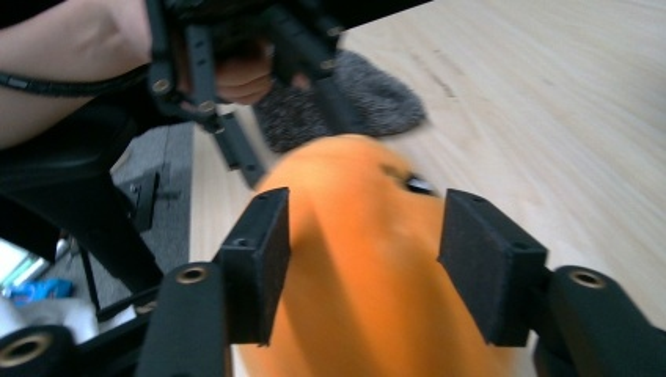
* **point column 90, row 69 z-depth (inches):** 11
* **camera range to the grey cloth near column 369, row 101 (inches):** 12
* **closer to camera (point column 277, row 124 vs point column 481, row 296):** point column 481, row 296
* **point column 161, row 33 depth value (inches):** 6
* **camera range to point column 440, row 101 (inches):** 13
